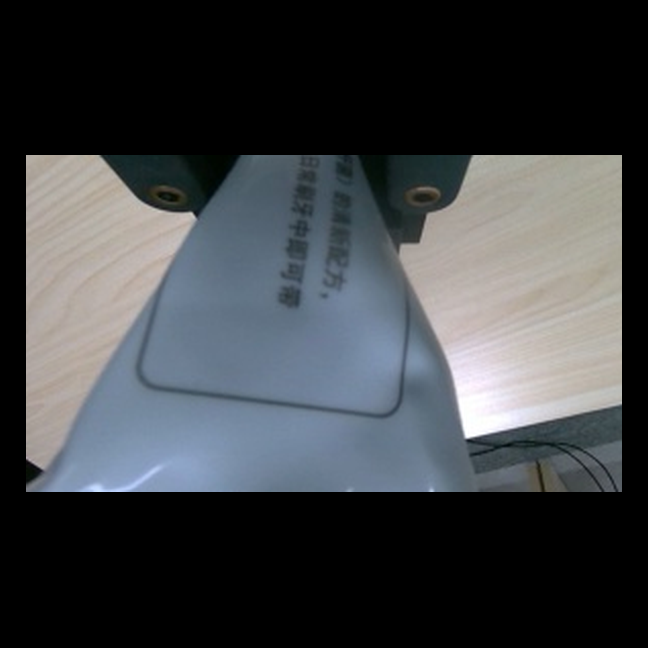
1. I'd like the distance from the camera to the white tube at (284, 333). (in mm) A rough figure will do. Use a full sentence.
The z-distance from the camera to the white tube at (284, 333) is 56mm.
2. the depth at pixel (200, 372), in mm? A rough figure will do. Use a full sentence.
From the lens, pixel (200, 372) is about 55mm away.
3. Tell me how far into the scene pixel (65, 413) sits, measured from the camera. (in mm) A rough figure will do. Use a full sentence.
The scene depth at pixel (65, 413) is 434mm.
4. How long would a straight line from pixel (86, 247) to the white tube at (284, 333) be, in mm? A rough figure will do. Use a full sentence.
A straight line from pixel (86, 247) to the white tube at (284, 333) would be 285mm long.
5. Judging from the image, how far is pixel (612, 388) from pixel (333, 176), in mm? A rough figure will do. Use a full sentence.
distance from pixel (612, 388) to pixel (333, 176) is roughly 293mm
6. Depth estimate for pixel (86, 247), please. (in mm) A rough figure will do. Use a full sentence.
Pixel (86, 247) lies at roughly 295mm from the camera.
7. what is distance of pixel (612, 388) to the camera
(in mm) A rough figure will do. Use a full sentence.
From the look of it, pixel (612, 388) is 280mm from the camera.
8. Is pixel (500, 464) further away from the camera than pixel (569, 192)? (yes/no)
yes
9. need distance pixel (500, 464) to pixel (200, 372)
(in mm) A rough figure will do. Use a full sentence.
The 3D distance between pixel (500, 464) and pixel (200, 372) comes to 1521mm.
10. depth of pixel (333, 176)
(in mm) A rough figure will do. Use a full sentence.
The range from the camera to pixel (333, 176) is 67mm.
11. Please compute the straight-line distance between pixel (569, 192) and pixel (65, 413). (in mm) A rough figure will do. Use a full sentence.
The 3D distance between pixel (569, 192) and pixel (65, 413) comes to 449mm.
